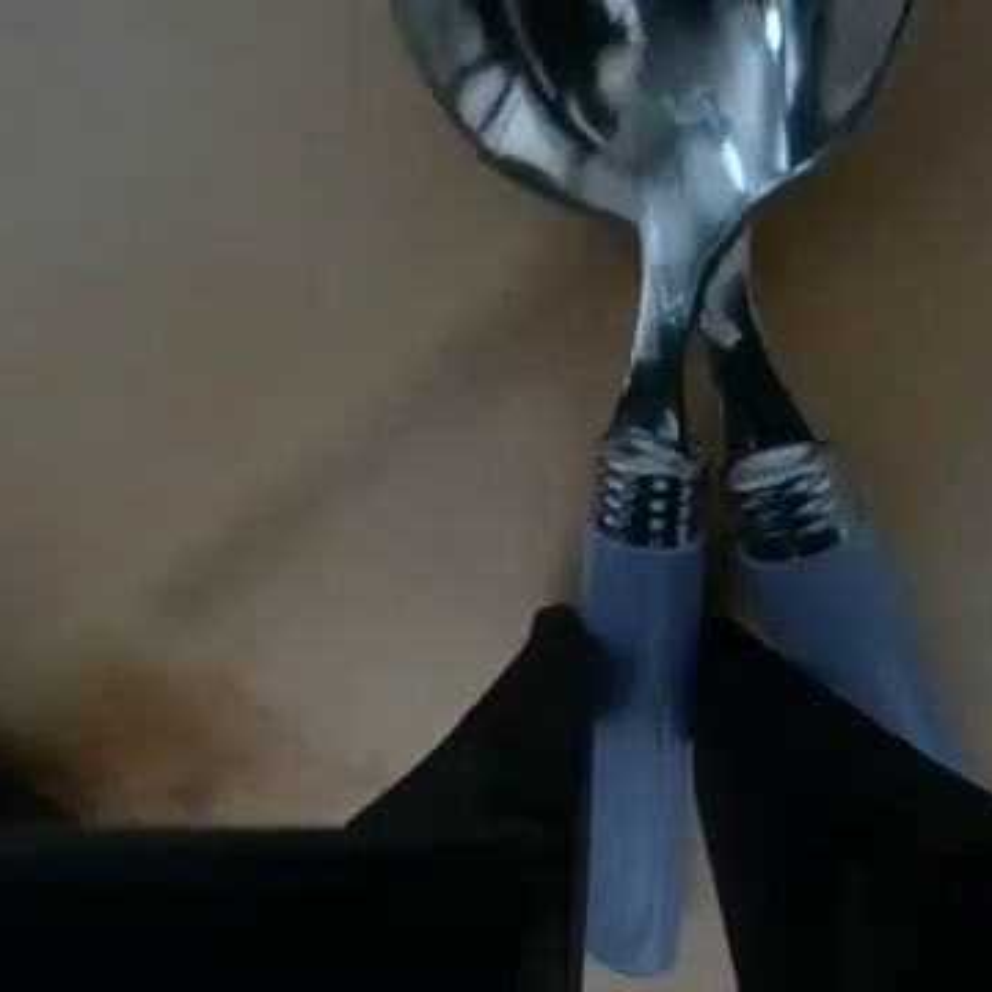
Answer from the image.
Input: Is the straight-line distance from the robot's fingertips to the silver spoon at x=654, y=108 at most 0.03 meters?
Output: no
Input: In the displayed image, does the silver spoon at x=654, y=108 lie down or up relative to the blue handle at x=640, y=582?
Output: up
